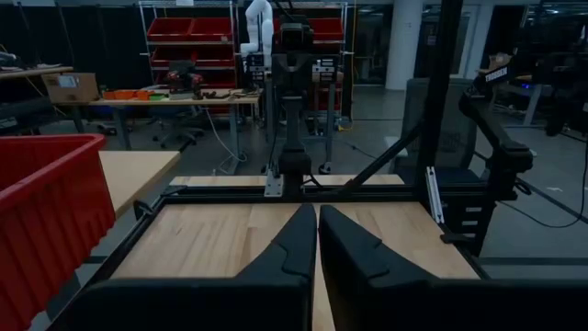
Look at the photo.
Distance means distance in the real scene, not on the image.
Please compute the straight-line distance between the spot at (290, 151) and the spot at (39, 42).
Approx. 517 centimeters
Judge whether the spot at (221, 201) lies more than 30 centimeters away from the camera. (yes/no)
Yes
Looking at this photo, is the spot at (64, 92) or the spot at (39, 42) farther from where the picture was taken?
The spot at (39, 42)
